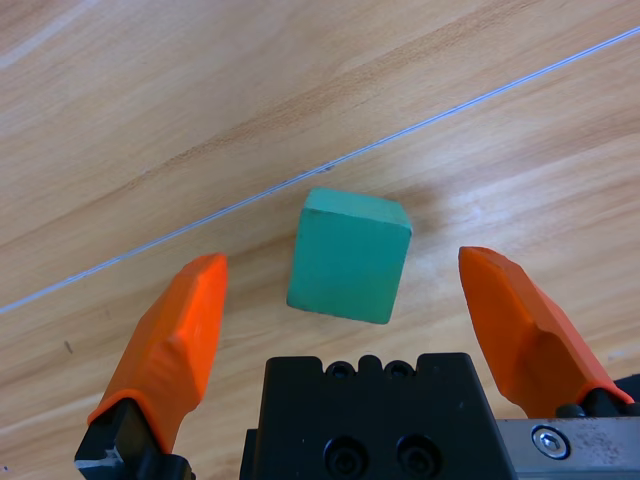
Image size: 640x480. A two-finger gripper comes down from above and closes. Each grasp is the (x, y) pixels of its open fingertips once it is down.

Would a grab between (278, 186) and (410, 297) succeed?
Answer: Yes

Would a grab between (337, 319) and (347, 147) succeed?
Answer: Yes

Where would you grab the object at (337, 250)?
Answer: [[277, 227], [418, 255]]

